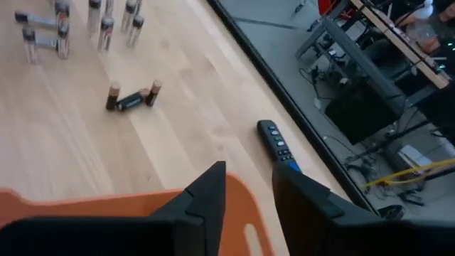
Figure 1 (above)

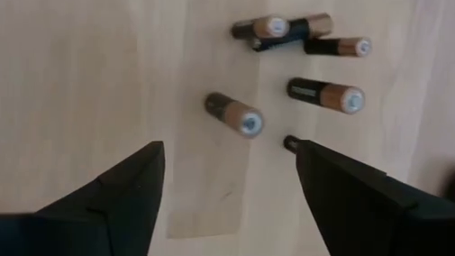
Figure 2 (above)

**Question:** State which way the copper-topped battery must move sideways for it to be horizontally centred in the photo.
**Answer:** left

